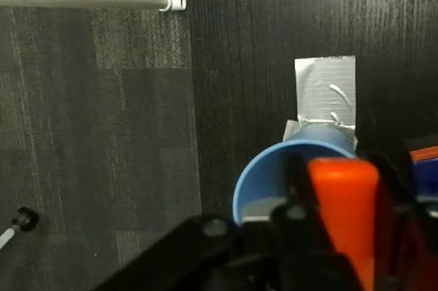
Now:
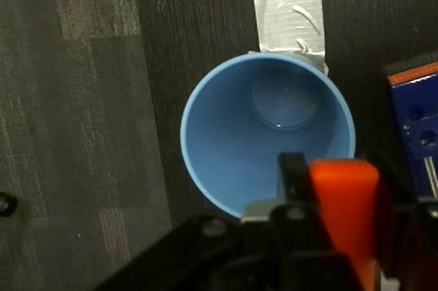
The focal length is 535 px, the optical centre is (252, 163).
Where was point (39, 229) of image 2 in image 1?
[56, 246]
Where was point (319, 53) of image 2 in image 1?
[350, 126]
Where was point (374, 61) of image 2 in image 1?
[398, 135]
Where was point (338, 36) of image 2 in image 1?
[367, 113]
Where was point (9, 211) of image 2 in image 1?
[30, 226]
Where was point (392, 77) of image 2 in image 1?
[414, 153]
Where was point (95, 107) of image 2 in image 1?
[121, 133]
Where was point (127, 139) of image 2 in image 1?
[149, 165]
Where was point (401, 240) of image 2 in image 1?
on the gripper
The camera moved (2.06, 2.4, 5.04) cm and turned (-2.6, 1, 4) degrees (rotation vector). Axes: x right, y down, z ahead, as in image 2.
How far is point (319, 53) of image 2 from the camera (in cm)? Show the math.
In image 1: (350, 126)
Lens distortion: small
Without the rotation = (350, 126) rotated by (2.6, -1, -4) degrees = (337, 95)
Parallax in y = 95 - 53 = 42 px
Pixels from centre = 95 - 163 = -68 px
Depth = (focal length × move down - pixels from centre × move ahead) / parallax = (535 × 2.4 - (-68) × 5.04) / 42 = (1284 - (-342.72)) / 42 = 1626.72 / 42 = 38.7 cm
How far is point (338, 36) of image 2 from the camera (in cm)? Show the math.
In image 1: (367, 113)
Lens distortion: small
Without the rotation = (367, 113) rotated by (2.6, -1, -4) degrees = (353, 81)
Parallax in y = 81 - 36 = 45 px
Pixels from centre = 81 - 163 = -82 px
Depth = (focal length × move down - pixels from centre × move ahead) / parallax = (535 × 2.4 - (-82) × 5.04) / 45 = (1284 - (-413.28)) / 45 = 1697.28 / 45 = 37.7 cm
